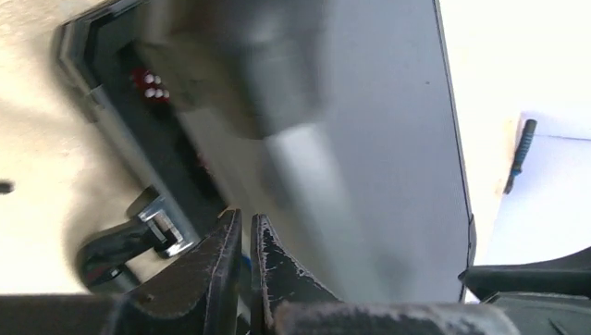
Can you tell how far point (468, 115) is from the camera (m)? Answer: 0.589 m.
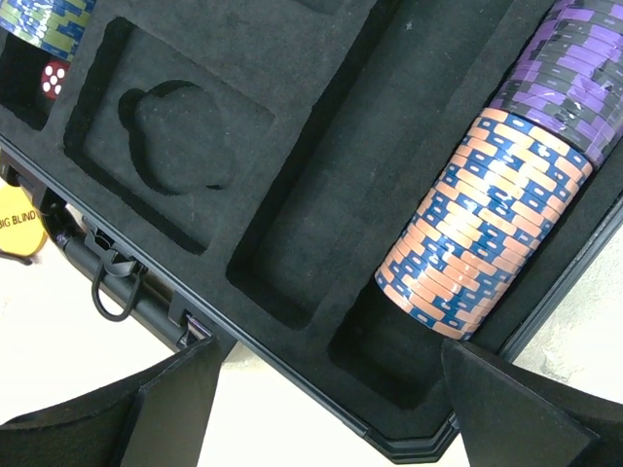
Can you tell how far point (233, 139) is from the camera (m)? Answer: 0.183 m.
